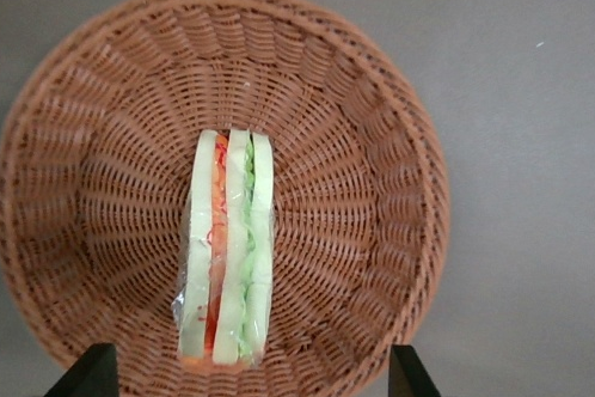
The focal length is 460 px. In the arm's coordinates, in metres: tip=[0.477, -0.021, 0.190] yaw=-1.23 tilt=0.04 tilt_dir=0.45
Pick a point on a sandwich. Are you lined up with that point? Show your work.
Sandwich: pixel (225, 251)
Going straight down, the gripper lands at: (269, 276)
Offset right in the picture ≈ -0.024 m
Offset up in the picture ≈ 0.015 m
Picture right, in the arm's axes = (cos(yaw), sin(yaw)) = (cos(-1.23), sin(-1.23)) = (0.334, -0.942)
Picture up, in the arm's axes = (-sin(yaw), cos(yaw)) = (0.942, 0.334)
Move = offset right × picture right + offset up × picture up = -0.024 × (0.334, -0.942) + 0.015 × (0.942, 0.334) = (0.006, 0.028) m
Target = tip + move = (0.477, -0.021) + (0.006, 0.028) = (0.483, 0.007) m
Length of the move = √(0.006² + 0.028²) = 0.029 m
Lined up (within 0.02 m)? 0.029 ≥ 0.02, so no
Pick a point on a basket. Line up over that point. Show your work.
Basket: pixel (62, 199)
Going straight down, the gripper lands at: (269, 276)
Offset right in the picture ≈ -0.149 m
Offset up in the picture ≈ 0.038 m
Picture right, in the arm's axes = (cos(yaw), sin(yaw)) = (cos(-1.23), sin(-1.23)) = (0.334, -0.942)
Picture up, in the arm's axes = (-sin(yaw), cos(yaw)) = (0.942, 0.334)
Move = offset right × picture right + offset up × picture up = -0.149 × (0.334, -0.942) + 0.038 × (0.942, 0.334) = (-0.014, 0.153) m
Target = tip + move = (0.477, -0.021) + (-0.014, 0.153) = (0.463, 0.132) m
Length of the move = √((-0.014)² + 0.153²) = 0.154 m
Already lined up (within 0.02 m)? 0.154 ≥ 0.02, so no
